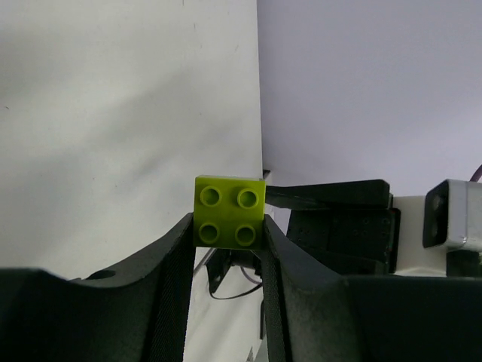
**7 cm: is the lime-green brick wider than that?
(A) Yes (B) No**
(B) No

